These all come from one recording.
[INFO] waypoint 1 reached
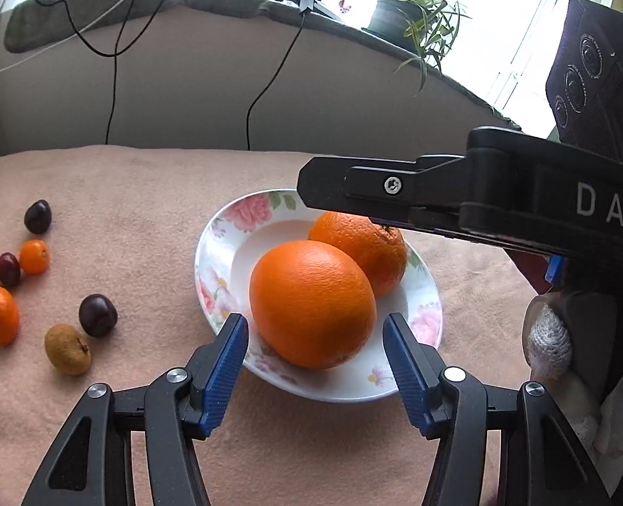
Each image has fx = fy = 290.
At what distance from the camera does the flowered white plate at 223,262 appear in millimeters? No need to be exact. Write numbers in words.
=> one hundred eighty-two millimetres
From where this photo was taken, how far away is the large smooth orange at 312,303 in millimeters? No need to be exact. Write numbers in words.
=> one hundred thirty millimetres
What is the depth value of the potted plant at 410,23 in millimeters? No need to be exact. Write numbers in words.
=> three hundred forty-three millimetres
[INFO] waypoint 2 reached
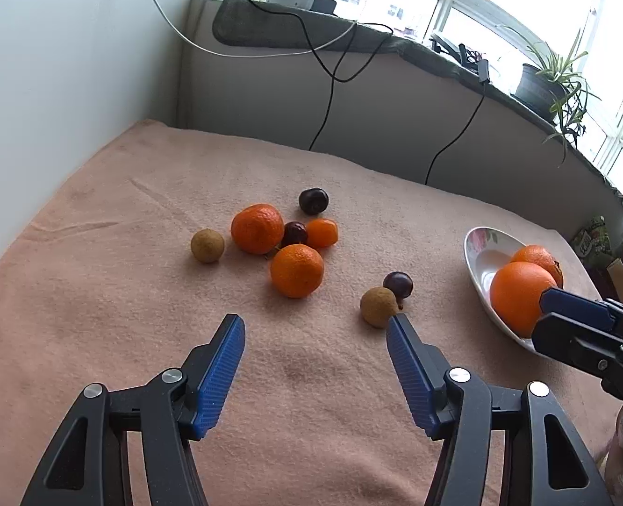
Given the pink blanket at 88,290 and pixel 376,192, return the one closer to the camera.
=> the pink blanket at 88,290
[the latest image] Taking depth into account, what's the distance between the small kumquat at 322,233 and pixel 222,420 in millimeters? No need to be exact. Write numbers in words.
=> one hundred sixty-four millimetres
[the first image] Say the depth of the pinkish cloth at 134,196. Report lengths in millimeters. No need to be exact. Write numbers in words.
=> two hundred nineteen millimetres
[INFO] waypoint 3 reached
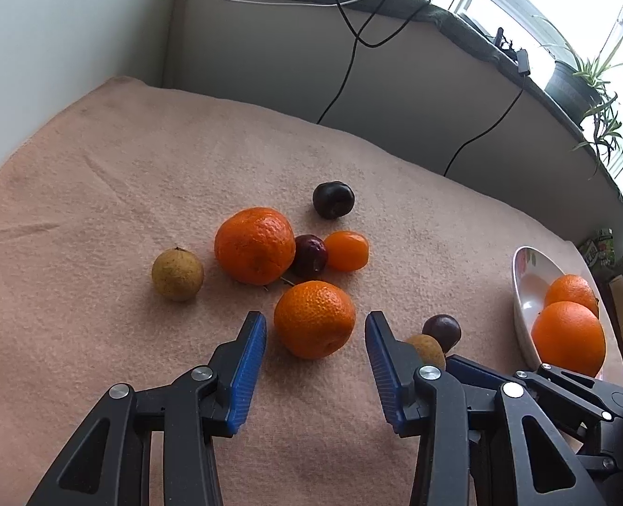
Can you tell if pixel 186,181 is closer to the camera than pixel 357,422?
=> no
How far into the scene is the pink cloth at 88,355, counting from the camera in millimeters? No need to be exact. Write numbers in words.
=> ninety-three millimetres
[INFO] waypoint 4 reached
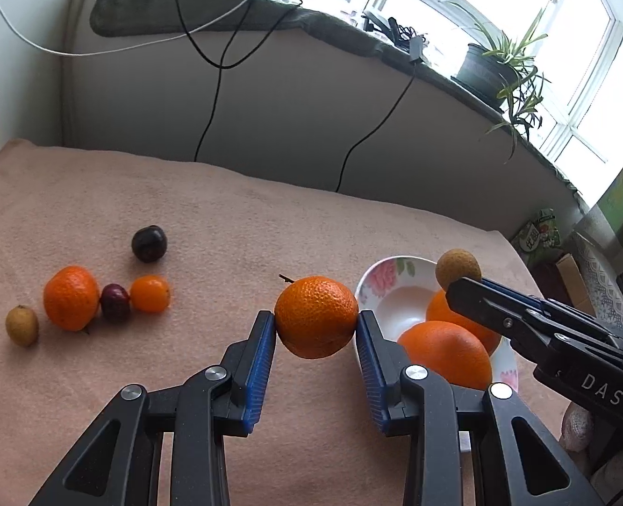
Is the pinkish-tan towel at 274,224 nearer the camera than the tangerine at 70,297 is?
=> no
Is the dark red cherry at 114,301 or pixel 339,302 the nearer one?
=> pixel 339,302
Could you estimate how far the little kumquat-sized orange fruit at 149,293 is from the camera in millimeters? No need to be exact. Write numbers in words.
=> one hundred fifty-nine millimetres
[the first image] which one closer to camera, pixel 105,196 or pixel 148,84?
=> pixel 105,196
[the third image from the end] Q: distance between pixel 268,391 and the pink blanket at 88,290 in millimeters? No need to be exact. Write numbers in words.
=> one hundred forty millimetres
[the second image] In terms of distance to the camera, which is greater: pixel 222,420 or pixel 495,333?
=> pixel 495,333
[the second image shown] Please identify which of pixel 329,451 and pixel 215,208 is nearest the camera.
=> pixel 329,451
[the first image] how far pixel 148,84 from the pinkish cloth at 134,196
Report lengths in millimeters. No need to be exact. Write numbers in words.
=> two hundred thirty-two millimetres
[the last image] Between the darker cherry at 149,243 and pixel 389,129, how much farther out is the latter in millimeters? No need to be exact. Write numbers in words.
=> two hundred fifty-two millimetres
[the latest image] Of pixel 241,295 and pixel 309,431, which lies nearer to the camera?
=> pixel 309,431
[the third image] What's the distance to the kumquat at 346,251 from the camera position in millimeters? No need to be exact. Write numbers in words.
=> one hundred sixty-six millimetres
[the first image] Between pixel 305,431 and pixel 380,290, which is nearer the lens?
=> pixel 305,431
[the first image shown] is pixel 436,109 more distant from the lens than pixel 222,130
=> yes
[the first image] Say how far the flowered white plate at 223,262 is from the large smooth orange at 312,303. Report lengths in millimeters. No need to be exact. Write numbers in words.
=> seventy-nine millimetres
